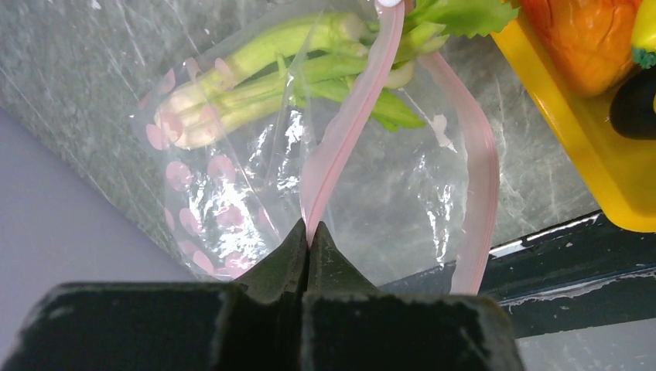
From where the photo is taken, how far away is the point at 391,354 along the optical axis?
30 millimetres

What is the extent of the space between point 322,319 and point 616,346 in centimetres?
41.9

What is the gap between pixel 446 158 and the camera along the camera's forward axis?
27.9cm

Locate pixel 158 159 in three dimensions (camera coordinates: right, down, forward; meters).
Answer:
(-0.205, -0.034, 0.404)

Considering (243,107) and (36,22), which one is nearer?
(243,107)

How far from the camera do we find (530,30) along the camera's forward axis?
167mm

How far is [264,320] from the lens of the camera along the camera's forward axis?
0.146ft

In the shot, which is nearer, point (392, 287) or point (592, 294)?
point (592, 294)

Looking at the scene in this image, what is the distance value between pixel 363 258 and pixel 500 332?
365 mm

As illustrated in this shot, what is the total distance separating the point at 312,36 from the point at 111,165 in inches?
16.11

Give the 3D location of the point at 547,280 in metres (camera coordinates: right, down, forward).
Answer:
(0.203, 0.086, 0.305)

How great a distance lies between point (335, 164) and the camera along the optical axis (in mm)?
128

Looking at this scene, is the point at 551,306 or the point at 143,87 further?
the point at 143,87

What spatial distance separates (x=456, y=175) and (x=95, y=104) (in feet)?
1.448

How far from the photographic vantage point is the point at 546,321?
32.8 cm

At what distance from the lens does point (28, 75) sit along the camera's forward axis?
0.445 meters

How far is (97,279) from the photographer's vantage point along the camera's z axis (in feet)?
1.776
